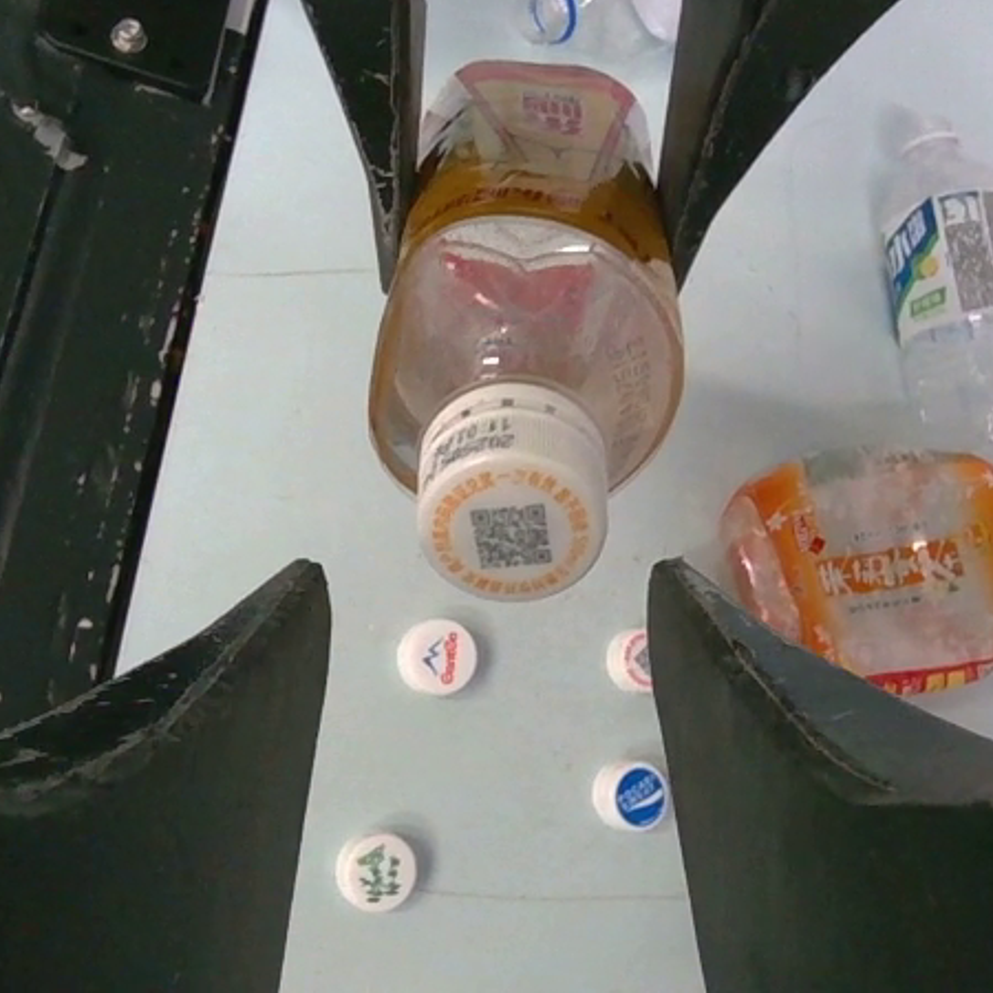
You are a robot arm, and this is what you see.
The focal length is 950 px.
> What is the lateral distance, with direction, from the gripper tips to the cap at pixel 374,859?
(1) right: 0.044 m
(2) left: 0.044 m
(2)
> From the jaws, how far left or right is the printed code at pixel 510,528? Use meters.
Right: 0.004 m.
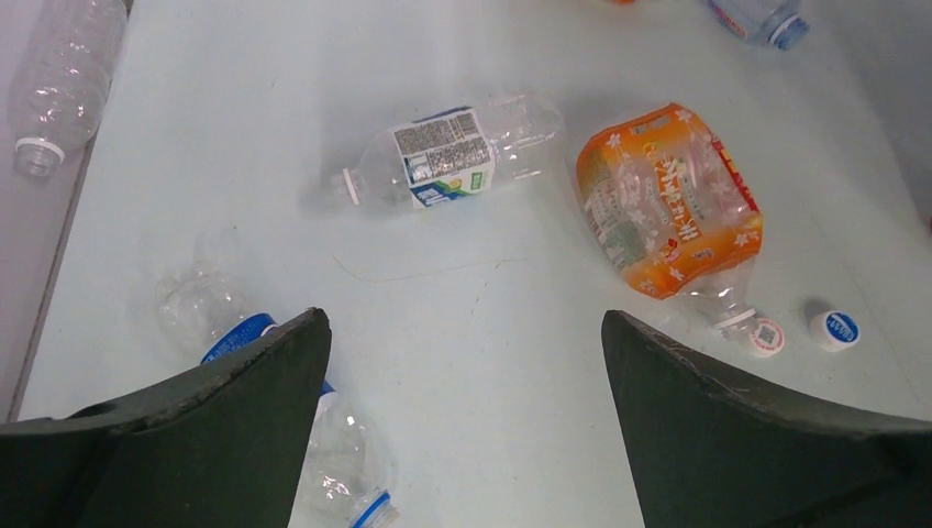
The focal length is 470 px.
> What is the lateral distance, with direction, from the gripper tips to the white cap at pixel 833,329?
(1) right: 0.286 m
(2) left: 0.286 m
(1)
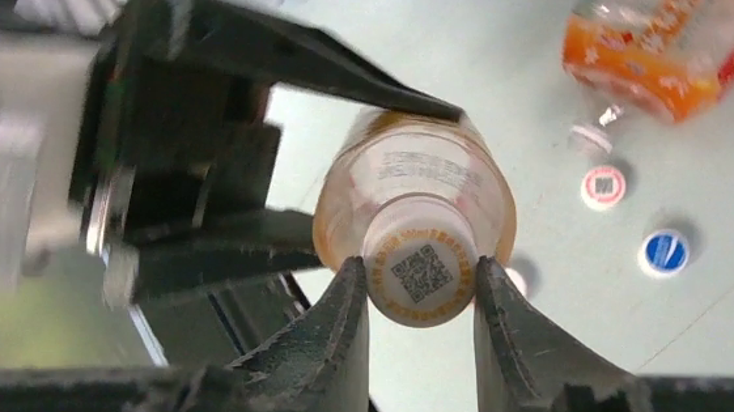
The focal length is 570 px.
> What is the lateral distance, with direction, from the gripper tips to the cap at pixel 664,254?
(1) left: 0.152 m
(2) right: 0.152 m
(2)
